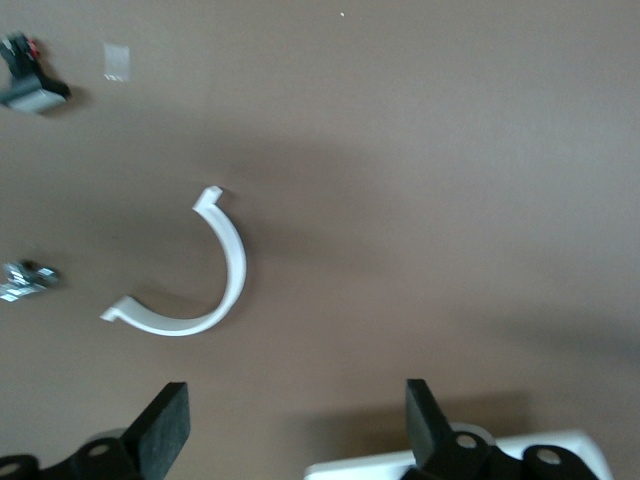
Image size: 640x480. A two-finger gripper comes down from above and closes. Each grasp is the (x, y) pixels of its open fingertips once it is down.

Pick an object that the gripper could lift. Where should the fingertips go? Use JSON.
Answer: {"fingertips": [[213, 295], [237, 315]]}

